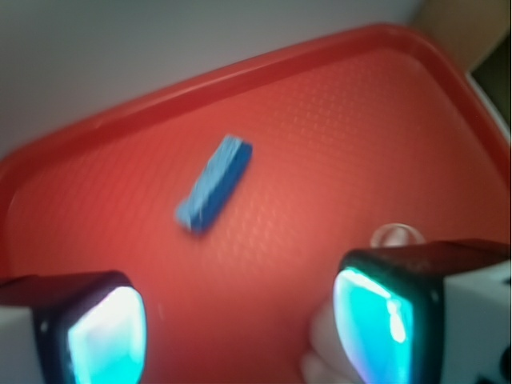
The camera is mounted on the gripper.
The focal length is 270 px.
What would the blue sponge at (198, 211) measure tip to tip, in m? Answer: 0.07 metres
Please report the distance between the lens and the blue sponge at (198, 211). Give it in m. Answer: 0.18 metres
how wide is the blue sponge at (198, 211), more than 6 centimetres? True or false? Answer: false
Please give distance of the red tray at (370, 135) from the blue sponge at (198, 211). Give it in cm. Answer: 15 centimetres
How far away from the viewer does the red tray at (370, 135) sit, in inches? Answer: 8 inches
